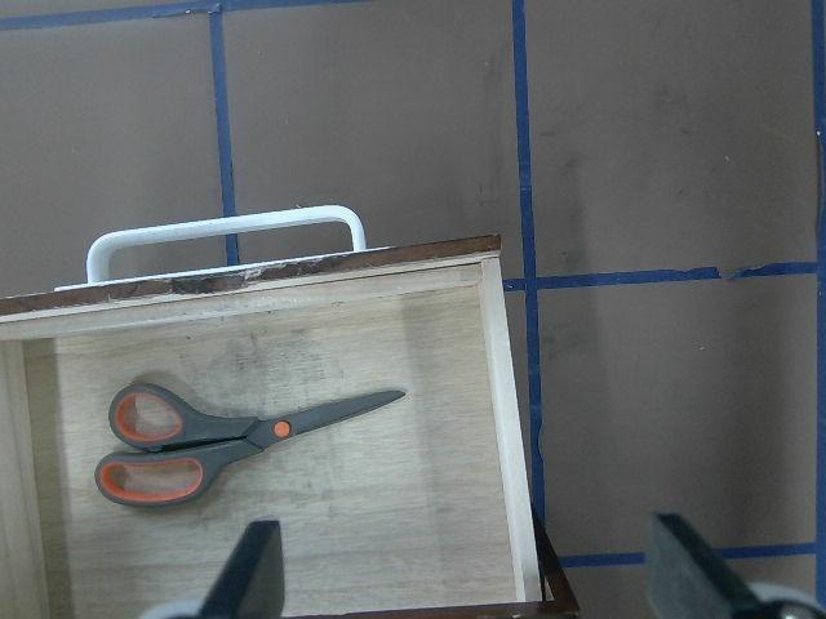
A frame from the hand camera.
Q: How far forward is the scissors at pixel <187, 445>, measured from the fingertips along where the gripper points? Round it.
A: 22 centimeters
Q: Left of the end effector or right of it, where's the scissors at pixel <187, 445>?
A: left
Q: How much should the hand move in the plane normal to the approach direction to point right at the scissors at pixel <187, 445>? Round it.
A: 16 centimeters left / 5 centimeters down
